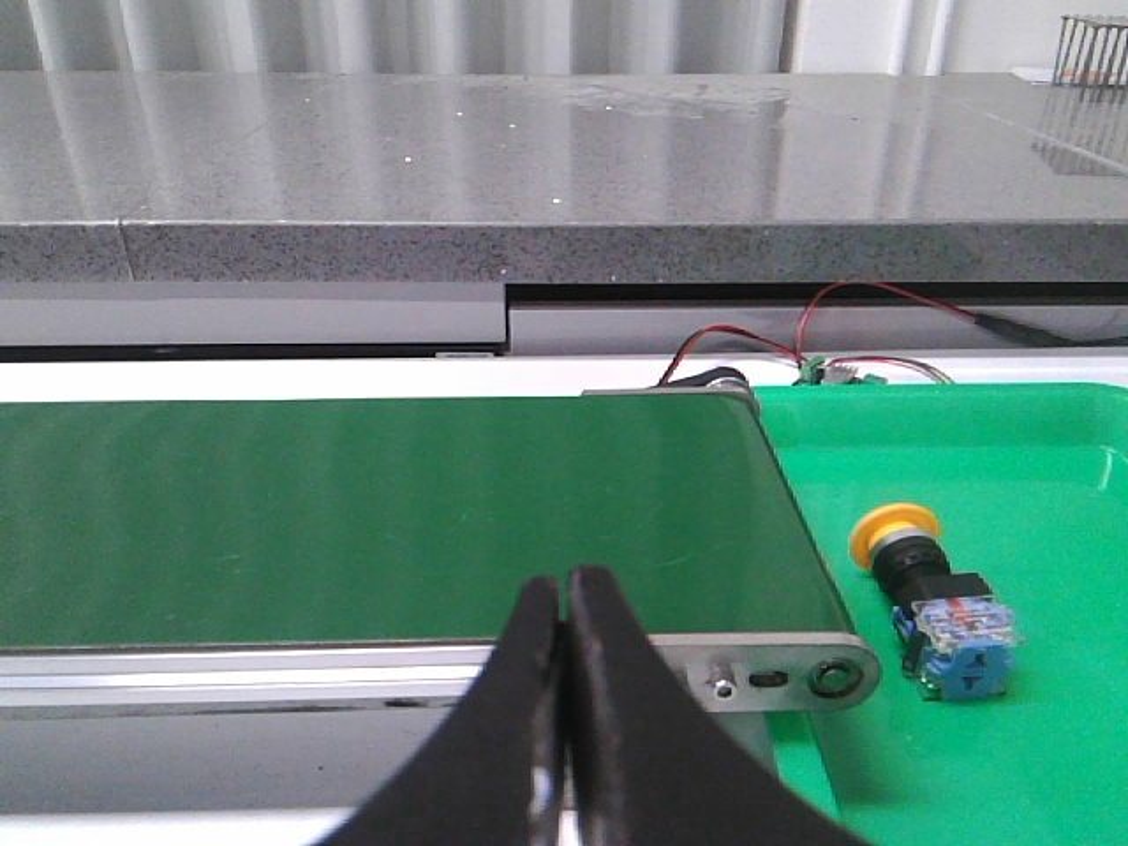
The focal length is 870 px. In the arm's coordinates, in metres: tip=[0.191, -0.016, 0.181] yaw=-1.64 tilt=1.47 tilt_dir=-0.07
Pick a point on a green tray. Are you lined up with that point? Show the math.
Green tray: at (1040, 478)
Where the gripper would land if it went straight down: below the image
Error right in the image ≈ 0.244 m
Error up in the image ≈ 0.298 m
Image right, in the arm's axes = (cos(yaw), sin(yaw)) = (cos(-1.64), sin(-1.64)) = (-0.069, -0.998)
Image up, in the arm's axes = (-sin(yaw), cos(yaw)) = (0.998, -0.069)
Move = error right × image right + error up × image up = 0.244 × (-0.069, -0.998) + 0.298 × (0.998, -0.069) = (0.281, -0.264) m
Goal = tip + move = (0.191, -0.016) + (0.281, -0.264) = (0.472, -0.280) m
Length of the move = √(0.281² + (-0.264)²) = 0.386 m
Lined up (within 0.02 m)? 0.386 ≥ 0.02, so no
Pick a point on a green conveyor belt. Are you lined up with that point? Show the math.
Green conveyor belt: at (390, 512)
Where the gripper would land if it went straight down: below the image
Error right in the image ≈ -0.065 m
Error up in the image ≈ 0.174 m
Image right, in the arm's axes = (cos(yaw), sin(yaw)) = (cos(-1.64), sin(-1.64)) = (-0.069, -0.998)
Image up, in the arm's axes = (-sin(yaw), cos(yaw)) = (0.998, -0.069)
Move = error right × image right + error up × image up = -0.065 × (-0.069, -0.998) + 0.174 × (0.998, -0.069) = (0.178, 0.053) m
Goal = tip + move = (0.191, -0.016) + (0.178, 0.053) = (0.369, 0.037) m
Length of the move = √(0.178² + 0.053²) = 0.186 m
Lined up (within 0.02 m)? 0.186 ≥ 0.02, so no
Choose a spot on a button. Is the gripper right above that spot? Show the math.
Button: at (933, 598)
Where the gripper would land if it went straight down: below the image
Error right in the image ≈ 0.136 m
Error up in the image ≈ 0.172 m
Image right, in the arm's axes = (cos(yaw), sin(yaw)) = (cos(-1.64), sin(-1.64)) = (-0.069, -0.998)
Image up, in the arm's axes = (-sin(yaw), cos(yaw)) = (0.998, -0.069)
Move = error right × image right + error up × image up = 0.136 × (-0.069, -0.998) + 0.172 × (0.998, -0.069) = (0.162, -0.148) m
Goal = tip + move = (0.191, -0.016) + (0.162, -0.148) = (0.353, -0.164) m
Length of the move = √(0.162² + (-0.148)²) = 0.219 m
Lined up (within 0.02 m)? 0.219 ≥ 0.02, so no
